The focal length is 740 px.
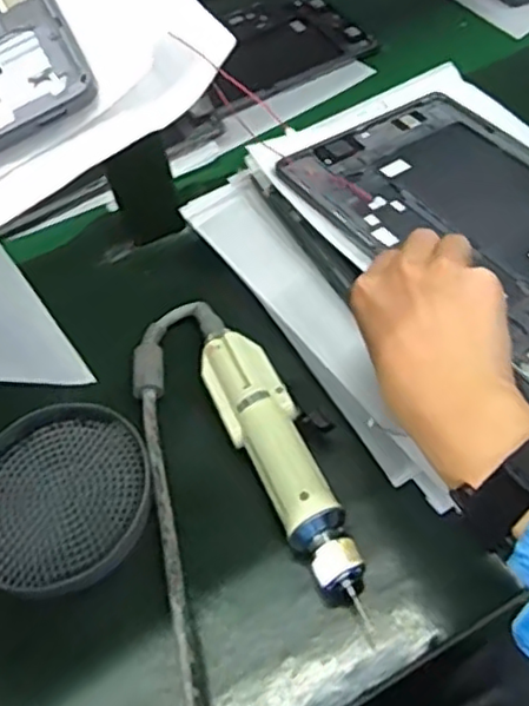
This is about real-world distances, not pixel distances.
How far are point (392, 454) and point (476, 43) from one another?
46.0cm

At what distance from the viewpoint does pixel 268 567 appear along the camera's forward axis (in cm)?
44.1

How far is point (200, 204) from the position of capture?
0.55m

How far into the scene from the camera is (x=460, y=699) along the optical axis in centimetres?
64.6

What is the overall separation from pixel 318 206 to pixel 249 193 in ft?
0.25

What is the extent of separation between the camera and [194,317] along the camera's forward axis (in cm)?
53.3

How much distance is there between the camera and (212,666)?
423 mm

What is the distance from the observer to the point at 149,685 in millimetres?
417

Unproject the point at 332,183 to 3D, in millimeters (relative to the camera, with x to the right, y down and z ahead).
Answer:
(48, -118, 500)

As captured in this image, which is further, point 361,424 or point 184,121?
point 184,121

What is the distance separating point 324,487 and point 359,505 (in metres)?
0.04

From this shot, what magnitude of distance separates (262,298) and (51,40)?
282 millimetres

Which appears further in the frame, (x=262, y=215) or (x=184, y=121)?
(x=184, y=121)

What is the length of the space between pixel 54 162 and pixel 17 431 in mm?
299

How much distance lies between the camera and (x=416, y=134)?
1.758 ft

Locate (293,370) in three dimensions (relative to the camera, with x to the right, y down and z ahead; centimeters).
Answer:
(2.0, 0.9, 48.3)

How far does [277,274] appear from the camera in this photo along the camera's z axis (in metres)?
0.52

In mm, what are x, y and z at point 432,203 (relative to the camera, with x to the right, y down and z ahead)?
(115, -102, 490)

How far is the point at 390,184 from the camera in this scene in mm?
501

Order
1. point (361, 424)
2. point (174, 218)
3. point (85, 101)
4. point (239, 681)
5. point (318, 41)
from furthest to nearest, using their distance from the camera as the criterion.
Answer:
point (318, 41), point (174, 218), point (361, 424), point (239, 681), point (85, 101)

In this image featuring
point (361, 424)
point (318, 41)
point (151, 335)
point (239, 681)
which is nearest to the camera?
point (239, 681)

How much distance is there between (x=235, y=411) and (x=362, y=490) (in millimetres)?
91

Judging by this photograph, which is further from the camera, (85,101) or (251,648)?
(251,648)
